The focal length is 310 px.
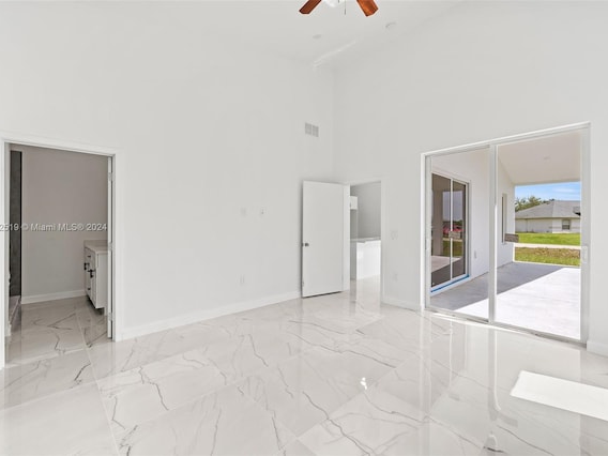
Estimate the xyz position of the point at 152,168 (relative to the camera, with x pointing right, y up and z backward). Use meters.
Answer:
(-1.79, 0.70, -3.74)

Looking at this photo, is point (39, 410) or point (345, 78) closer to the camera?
point (39, 410)

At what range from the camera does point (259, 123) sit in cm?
472

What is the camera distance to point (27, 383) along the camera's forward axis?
257 cm

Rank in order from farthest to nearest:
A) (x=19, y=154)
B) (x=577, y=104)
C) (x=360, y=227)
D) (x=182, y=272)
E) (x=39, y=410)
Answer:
(x=360, y=227)
(x=19, y=154)
(x=182, y=272)
(x=577, y=104)
(x=39, y=410)

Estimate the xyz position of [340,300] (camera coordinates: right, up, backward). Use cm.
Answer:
(62, -120, -515)

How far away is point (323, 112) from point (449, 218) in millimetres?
2836

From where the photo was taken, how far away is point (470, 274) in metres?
4.47

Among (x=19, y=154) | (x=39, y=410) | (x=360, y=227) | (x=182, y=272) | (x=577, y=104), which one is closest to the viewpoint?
(x=39, y=410)

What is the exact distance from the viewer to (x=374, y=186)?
8.42 m

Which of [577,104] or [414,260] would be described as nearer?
[577,104]

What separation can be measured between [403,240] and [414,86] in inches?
88.2

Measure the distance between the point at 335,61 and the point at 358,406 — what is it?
16.9ft

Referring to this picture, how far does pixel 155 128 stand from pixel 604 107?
4.74 metres

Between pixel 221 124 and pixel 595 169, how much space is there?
4308 millimetres

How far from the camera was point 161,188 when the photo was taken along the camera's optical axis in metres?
3.81

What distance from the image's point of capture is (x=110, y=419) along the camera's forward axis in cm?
210

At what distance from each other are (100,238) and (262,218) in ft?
10.6

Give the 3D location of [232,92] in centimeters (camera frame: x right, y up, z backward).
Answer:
(-100, 192, -444)

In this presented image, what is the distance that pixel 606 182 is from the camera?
2.93 metres

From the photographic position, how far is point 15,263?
4.88 metres

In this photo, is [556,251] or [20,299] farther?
[20,299]

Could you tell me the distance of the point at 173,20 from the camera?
3829 mm
